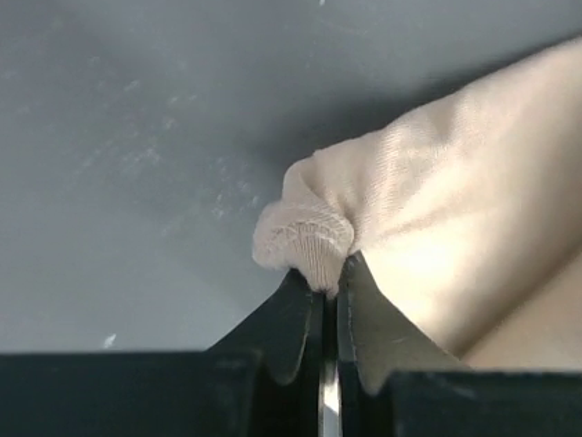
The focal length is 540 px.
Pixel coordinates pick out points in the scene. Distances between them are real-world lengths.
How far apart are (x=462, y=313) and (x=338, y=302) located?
7.9cm

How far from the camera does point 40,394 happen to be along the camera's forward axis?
0.114 ft

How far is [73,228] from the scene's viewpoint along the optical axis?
160 millimetres

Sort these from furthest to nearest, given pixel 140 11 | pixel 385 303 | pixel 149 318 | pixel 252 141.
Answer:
1. pixel 149 318
2. pixel 252 141
3. pixel 140 11
4. pixel 385 303

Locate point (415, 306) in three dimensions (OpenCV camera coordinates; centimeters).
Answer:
(3.9, 2.7, 16.6)

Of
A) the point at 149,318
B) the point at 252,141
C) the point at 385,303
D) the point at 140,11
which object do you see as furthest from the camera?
the point at 149,318

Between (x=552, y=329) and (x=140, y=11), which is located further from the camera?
(x=552, y=329)

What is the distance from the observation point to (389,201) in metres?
0.144

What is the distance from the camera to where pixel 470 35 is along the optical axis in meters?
0.135

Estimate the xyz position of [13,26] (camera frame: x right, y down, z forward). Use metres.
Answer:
(-0.064, -0.044, 0.126)

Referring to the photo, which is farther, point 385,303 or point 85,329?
point 85,329

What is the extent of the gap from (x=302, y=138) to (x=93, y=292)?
8.4 centimetres

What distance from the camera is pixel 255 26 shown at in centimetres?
13.0

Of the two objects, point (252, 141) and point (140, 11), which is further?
point (252, 141)

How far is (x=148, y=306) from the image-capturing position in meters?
0.181

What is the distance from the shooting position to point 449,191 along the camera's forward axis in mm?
149

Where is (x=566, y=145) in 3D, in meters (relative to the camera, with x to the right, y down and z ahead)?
(0.078, -0.021, 0.147)

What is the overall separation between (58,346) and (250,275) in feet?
0.231

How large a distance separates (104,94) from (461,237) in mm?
105

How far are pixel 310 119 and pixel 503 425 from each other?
121mm

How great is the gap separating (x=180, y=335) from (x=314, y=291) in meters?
0.093

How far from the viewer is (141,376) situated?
0.035 m

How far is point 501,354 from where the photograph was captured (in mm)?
162
